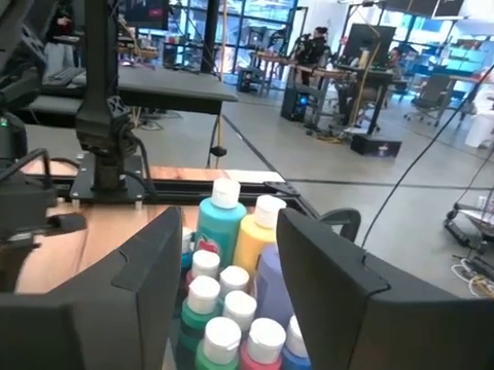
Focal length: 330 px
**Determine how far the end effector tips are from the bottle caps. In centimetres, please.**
18.6 cm from the fingertips.

